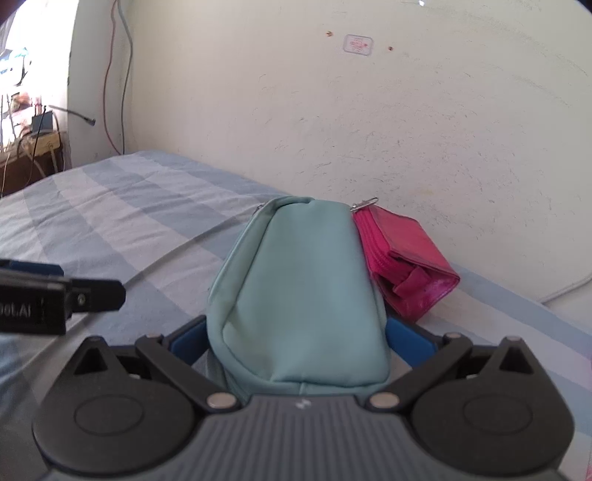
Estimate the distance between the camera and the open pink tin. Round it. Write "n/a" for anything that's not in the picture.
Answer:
n/a
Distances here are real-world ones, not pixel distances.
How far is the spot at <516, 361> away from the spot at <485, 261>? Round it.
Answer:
0.25 m
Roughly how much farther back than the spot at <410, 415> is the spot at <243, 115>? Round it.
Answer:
0.29 m
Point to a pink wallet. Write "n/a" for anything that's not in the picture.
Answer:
<407, 266>
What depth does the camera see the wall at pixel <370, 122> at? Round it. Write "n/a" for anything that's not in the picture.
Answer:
0.27 m
